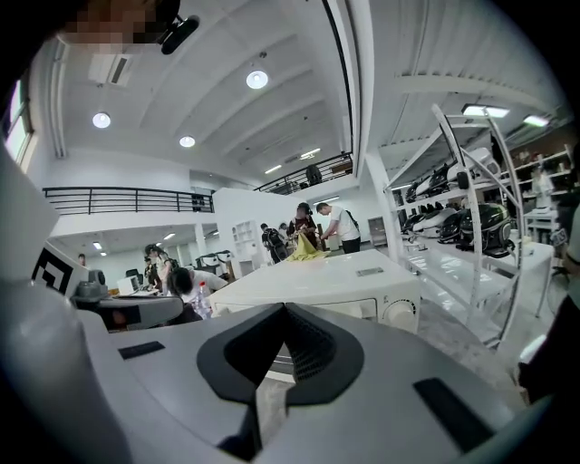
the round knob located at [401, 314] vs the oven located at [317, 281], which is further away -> The oven is deeper.
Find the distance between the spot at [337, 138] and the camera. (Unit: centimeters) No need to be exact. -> 486 cm, roughly.
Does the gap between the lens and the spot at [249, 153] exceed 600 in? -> no
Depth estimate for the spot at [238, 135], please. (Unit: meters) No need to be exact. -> Roughly 4.74 m from the viewpoint.
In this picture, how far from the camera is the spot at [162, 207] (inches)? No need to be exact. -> It's about 139 in away.
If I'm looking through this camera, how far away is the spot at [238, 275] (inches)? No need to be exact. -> About 180 in.
